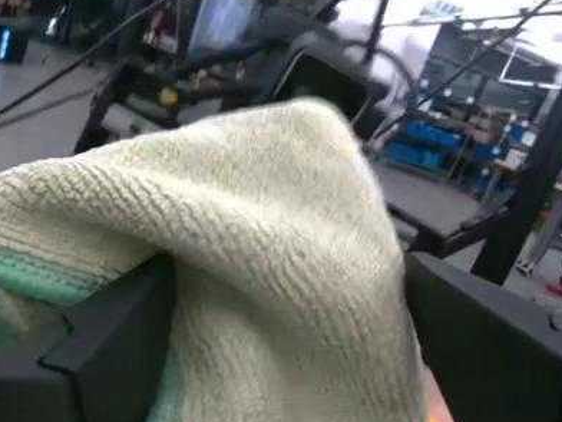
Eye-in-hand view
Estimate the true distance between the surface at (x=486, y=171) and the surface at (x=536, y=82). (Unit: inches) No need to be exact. 34 in
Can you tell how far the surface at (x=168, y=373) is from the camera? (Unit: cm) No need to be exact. 9 cm
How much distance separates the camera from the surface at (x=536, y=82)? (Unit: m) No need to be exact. 4.15 m
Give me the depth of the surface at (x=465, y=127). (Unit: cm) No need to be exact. 437 cm
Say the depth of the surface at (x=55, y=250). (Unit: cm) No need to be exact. 9 cm
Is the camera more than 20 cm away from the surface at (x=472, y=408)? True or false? false
